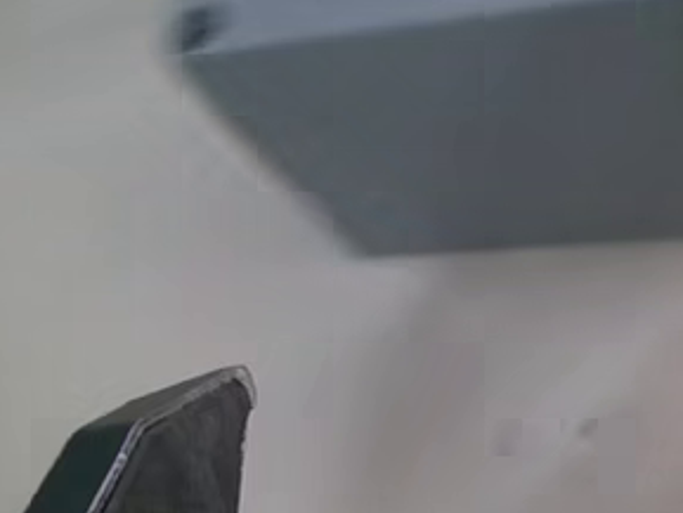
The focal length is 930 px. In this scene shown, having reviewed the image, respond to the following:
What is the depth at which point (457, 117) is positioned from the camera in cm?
11.9

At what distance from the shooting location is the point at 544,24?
101 millimetres

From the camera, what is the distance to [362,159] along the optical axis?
13.2 centimetres

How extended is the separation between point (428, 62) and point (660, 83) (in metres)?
0.028

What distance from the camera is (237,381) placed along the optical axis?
0.106 metres

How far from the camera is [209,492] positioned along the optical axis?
0.092 metres

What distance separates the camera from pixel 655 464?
4.89 inches

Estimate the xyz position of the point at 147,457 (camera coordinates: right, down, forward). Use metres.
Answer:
(-0.016, 0.017, 0.079)

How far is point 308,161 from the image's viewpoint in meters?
0.135

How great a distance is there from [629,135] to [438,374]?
0.049m

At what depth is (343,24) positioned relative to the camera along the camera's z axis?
4.26 inches

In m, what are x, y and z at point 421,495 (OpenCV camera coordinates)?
(0.012, 0.035, 0.134)

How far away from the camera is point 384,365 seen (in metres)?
0.148

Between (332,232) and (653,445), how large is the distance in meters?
0.067

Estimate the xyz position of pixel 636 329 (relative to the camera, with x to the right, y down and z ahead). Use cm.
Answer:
(4.5, 1.1, 13.6)
